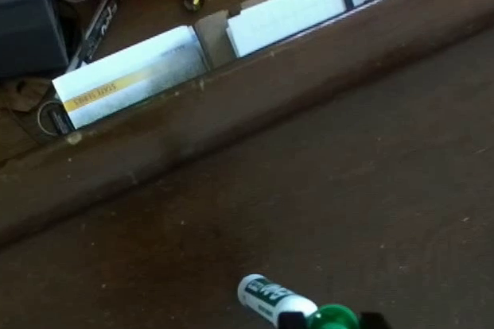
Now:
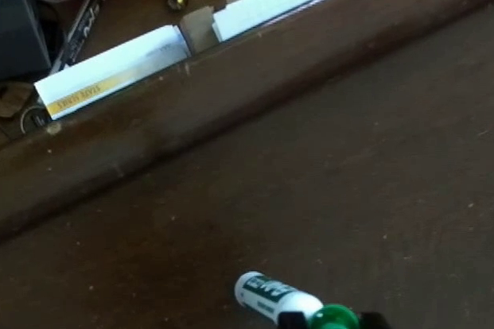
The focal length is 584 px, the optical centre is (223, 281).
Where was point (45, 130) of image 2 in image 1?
[66, 140]
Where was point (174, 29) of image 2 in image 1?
[189, 29]
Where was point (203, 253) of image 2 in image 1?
[209, 257]
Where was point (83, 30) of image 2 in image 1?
[101, 28]
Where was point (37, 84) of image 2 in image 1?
[55, 81]
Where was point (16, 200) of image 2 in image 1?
[36, 203]
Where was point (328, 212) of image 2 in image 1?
[329, 222]
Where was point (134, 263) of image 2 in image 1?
[145, 264]
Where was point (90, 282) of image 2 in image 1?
[102, 280]
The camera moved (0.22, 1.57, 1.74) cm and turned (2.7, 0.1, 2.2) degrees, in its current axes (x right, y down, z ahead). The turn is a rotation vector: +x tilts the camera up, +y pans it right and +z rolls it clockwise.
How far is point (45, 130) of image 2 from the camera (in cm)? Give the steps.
Match in image 1: (66, 140)
Lens distortion: small
With the camera's turn undone = (66, 140) rotated by (-2.7, -0.1, -2.2) degrees = (62, 175)
Shift in y = 175 - 130 = 45 px
Pixels from centre = 175 - 281 = -106 px
Depth = (focal length · move down - pixels from centre · move ahead) / shift = (584 · 1.57 - (-106) · 1.74) / 45 = (916.88 - (-184.44)) / 45 = 1101.32 / 45 = 24.5 cm
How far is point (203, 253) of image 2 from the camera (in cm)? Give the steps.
Match in image 1: (209, 257)
Lens distortion: small
With the camera's turn undone = (209, 257) rotated by (-2.7, -0.1, -2.2) degrees = (208, 285)
Shift in y = 285 - 253 = 32 px
Pixels from centre = 285 - 281 = 4 px
Depth = (focal length · move down - pixels from centre · move ahead) / shift = (584 · 1.57 - 4 · 1.74) / 32 = (916.88 - 6.96) / 32 = 909.92 / 32 = 28.4 cm
